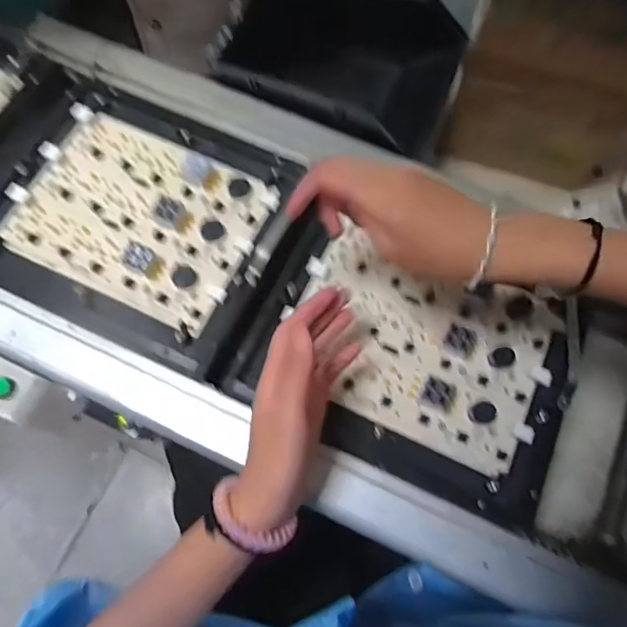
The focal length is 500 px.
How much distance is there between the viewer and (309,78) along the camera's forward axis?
59.8 cm

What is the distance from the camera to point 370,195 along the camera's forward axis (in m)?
0.32

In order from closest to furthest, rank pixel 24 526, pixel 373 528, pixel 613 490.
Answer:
1. pixel 373 528
2. pixel 613 490
3. pixel 24 526

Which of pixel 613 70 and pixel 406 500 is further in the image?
pixel 613 70

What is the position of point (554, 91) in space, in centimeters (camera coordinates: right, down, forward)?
(24.9, -22.9, 51.5)

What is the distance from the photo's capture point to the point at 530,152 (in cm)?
58.3

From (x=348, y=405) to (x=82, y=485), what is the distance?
34.93 inches

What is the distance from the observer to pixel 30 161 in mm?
481

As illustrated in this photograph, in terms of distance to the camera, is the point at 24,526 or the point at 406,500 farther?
the point at 24,526

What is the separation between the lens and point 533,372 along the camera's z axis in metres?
0.43

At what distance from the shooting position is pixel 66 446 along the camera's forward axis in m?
1.08

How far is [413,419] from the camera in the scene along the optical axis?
423 millimetres

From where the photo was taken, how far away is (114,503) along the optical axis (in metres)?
1.07

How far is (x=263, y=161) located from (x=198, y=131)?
0.07 metres

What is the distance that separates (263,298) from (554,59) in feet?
1.21

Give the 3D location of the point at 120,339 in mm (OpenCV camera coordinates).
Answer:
(-170, 23, 438)

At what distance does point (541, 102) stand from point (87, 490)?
1088 mm

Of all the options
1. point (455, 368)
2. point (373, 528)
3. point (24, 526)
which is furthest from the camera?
point (24, 526)

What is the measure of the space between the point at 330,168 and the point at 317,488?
24.1 cm

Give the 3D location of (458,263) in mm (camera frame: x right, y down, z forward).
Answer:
(91, -31, 311)

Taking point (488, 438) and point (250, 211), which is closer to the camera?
point (488, 438)

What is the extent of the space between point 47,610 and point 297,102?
0.48 m

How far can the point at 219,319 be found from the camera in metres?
0.45
